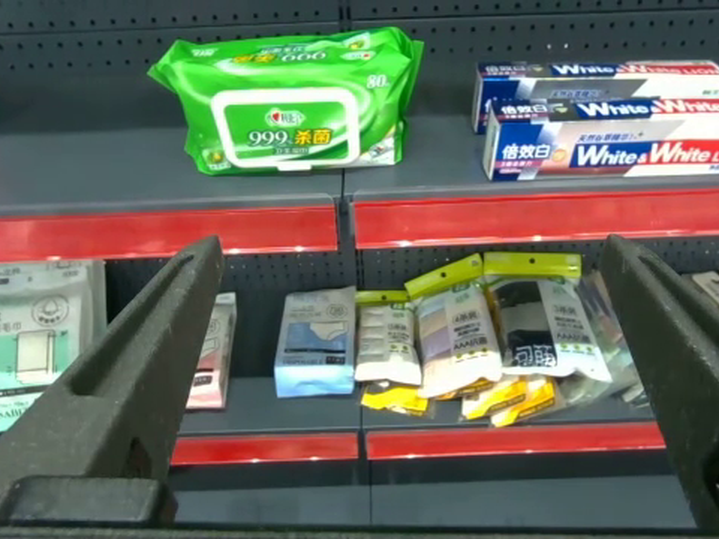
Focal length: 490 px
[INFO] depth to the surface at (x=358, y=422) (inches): 28.9
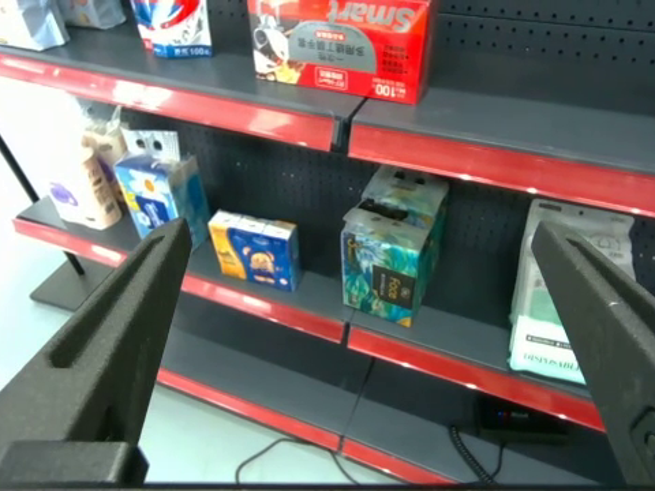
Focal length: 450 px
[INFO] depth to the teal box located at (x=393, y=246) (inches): 26.8
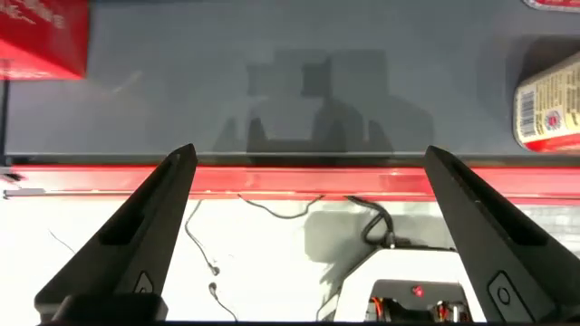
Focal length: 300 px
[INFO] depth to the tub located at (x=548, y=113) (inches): 6.7
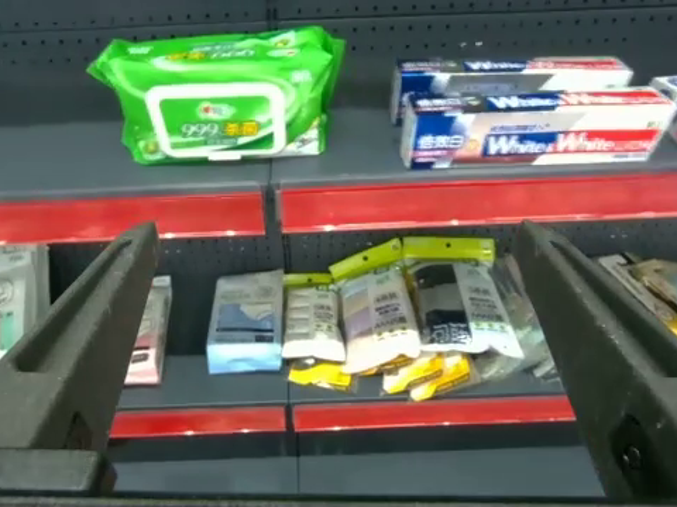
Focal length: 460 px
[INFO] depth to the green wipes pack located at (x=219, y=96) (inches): 15.1
